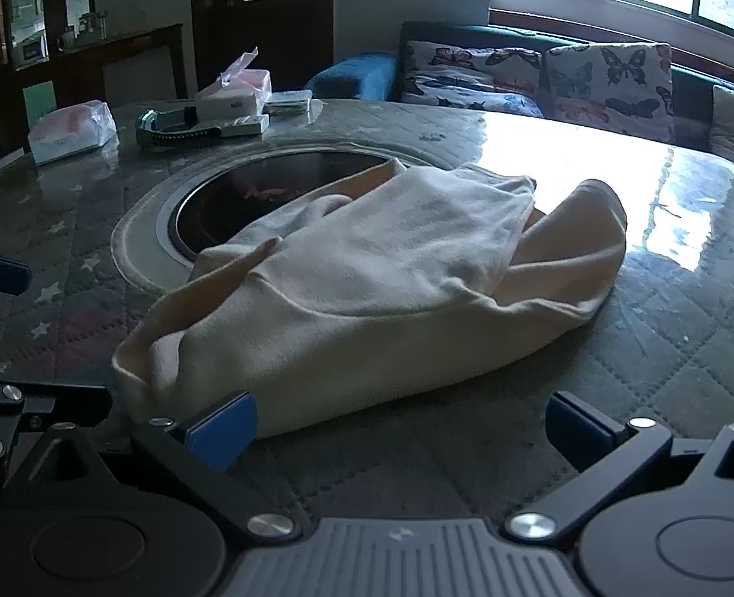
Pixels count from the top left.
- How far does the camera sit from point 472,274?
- 23.0 centimetres
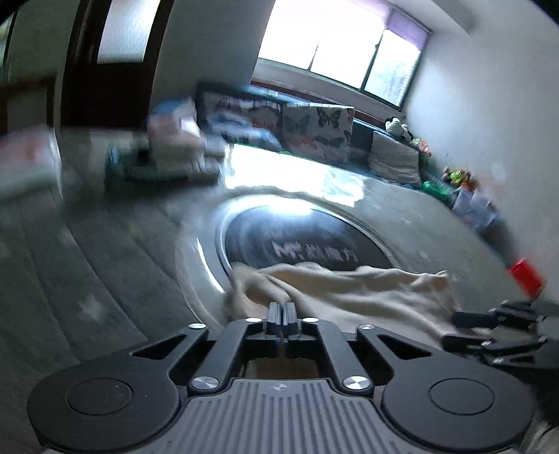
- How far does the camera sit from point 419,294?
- 27.0 centimetres
